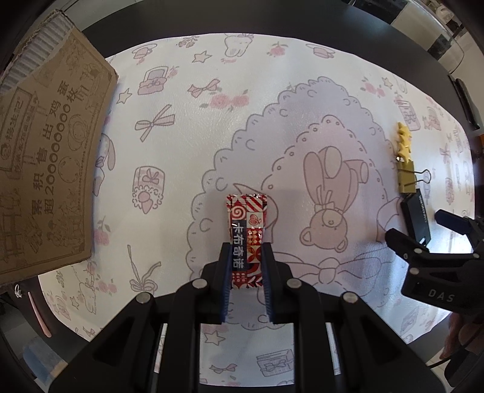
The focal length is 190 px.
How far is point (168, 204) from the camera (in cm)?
12.9
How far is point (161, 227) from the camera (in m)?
0.129
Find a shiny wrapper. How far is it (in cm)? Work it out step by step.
Position in the image: (246, 233)
Endpoints: (246, 194), (250, 287)
Apparent size = sqrt((250 - 246)**2 + (287 - 194)**2) = 93 px
Real size ~ 6.2 cm
Distance = focal length * real size / apparent size = 190 * 6.2 / 93 = 12.7 cm
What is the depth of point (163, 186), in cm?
13.0
